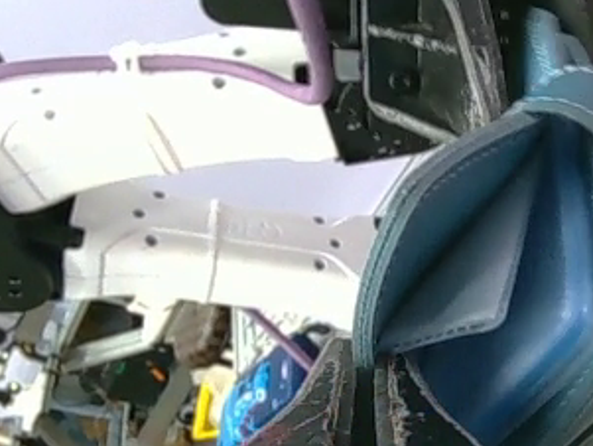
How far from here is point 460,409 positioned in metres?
0.132

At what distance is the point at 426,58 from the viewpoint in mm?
213

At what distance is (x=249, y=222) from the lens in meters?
0.482

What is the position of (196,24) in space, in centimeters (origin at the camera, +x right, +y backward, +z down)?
(-8.9, -71.9, -17.9)

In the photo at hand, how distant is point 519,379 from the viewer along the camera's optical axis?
0.130 meters

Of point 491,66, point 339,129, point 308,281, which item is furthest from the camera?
point 308,281

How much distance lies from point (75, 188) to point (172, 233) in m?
0.071

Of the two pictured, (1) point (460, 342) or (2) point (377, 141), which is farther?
(2) point (377, 141)

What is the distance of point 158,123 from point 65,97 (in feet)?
0.147

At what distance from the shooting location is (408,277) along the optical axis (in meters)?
0.131

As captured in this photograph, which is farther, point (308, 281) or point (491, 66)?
point (308, 281)

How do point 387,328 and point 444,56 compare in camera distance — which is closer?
point 387,328

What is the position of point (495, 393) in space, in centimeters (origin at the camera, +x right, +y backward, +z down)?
(3.5, -13.1, 3.0)

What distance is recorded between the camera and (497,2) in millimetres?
218

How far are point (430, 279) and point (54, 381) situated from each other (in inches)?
123.96

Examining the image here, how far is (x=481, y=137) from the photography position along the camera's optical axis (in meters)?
0.130

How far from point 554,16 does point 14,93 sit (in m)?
0.283

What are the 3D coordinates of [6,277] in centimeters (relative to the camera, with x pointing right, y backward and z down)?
(-15.8, -44.6, 3.0)

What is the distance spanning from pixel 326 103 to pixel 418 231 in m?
0.237

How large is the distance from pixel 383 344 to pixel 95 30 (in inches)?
25.39

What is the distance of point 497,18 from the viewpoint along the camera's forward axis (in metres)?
0.218

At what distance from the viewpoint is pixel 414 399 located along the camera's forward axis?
0.352 feet

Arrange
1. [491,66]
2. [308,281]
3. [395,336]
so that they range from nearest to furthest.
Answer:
[395,336], [491,66], [308,281]
